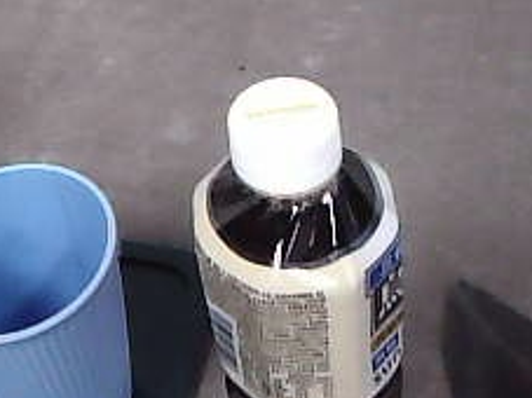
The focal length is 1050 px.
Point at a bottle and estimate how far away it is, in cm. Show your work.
Location: (294, 216)
Edges: (211, 321), (402, 300)
Size in pixels = sqrt((402 - 211)**2 + (321 - 300)**2) = 192 px
Physical size ~ 5.8 cm
Distance = focal length * physical size / size in pixels = 1050 * 5.8 / 192 = 31.7 cm
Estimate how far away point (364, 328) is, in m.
0.311
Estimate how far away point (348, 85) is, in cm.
57.3
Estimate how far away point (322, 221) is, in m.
0.294
